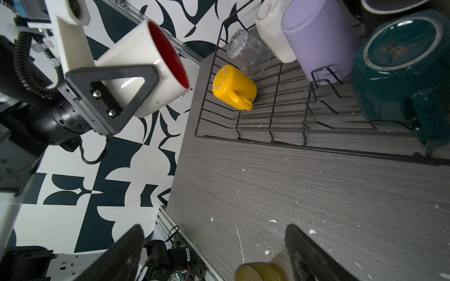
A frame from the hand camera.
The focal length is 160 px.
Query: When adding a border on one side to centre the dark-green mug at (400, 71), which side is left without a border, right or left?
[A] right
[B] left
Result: B
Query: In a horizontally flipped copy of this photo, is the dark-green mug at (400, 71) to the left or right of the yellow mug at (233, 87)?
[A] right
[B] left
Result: B
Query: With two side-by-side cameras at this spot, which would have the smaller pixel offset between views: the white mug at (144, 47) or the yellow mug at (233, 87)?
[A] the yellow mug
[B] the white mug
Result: A
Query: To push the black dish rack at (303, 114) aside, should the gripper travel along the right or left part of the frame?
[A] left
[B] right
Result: B
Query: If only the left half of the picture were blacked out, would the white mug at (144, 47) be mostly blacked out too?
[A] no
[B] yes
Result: B
